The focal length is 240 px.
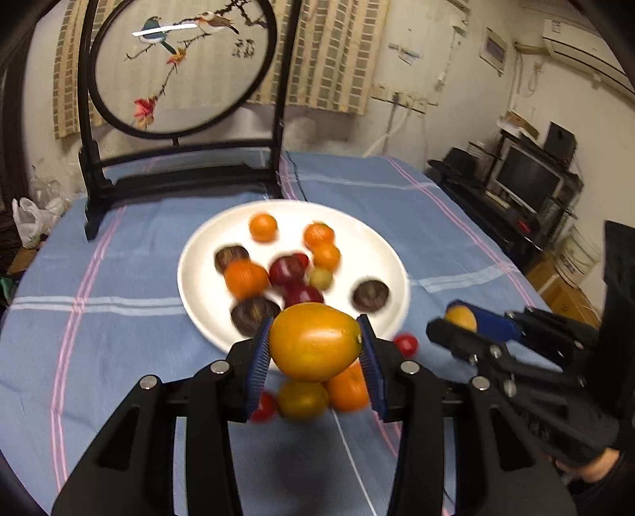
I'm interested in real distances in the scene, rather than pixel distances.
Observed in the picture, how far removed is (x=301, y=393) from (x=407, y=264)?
0.256 metres

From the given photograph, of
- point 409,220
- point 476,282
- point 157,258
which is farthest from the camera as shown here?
point 409,220

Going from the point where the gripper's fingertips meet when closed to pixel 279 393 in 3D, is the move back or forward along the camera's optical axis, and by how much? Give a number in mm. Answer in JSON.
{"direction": "forward", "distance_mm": 38}

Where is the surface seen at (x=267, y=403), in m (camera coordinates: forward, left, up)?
(0.160, 0.035, -0.108)

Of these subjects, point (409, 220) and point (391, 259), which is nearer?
point (391, 259)

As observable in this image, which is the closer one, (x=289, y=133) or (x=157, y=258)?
(x=157, y=258)

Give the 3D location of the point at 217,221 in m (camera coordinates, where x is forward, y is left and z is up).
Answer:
(0.301, 0.126, 0.052)

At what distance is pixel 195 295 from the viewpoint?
0.224m

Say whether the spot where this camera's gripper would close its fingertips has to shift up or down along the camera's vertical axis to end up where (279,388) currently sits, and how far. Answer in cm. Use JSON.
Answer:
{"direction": "down", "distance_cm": 7.7}

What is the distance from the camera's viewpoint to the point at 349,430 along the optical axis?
0.170 metres

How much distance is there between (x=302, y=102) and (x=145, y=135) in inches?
30.40

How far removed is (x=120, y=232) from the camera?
29.7cm

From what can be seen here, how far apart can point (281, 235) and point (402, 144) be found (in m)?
1.126

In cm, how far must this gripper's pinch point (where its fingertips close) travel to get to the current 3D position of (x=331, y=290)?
15.2

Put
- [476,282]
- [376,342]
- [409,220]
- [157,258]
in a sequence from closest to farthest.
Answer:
[376,342] → [157,258] → [476,282] → [409,220]

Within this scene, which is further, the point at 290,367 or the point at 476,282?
the point at 476,282

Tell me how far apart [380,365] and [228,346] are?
0.452 feet

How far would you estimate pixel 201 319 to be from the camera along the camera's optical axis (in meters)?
0.197

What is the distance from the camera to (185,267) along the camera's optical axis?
23.6 centimetres

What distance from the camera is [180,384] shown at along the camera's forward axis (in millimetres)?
70

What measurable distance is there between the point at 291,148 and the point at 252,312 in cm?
102.8

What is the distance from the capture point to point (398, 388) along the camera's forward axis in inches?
2.75

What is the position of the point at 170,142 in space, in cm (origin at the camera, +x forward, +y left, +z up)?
(32.2, 24.0, 19.9)

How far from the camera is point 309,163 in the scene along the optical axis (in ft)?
1.888

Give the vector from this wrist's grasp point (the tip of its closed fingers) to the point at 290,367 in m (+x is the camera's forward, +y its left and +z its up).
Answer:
(-0.037, 0.009, -0.009)

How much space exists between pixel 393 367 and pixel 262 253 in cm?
25.4

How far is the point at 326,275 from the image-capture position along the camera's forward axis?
26.4cm
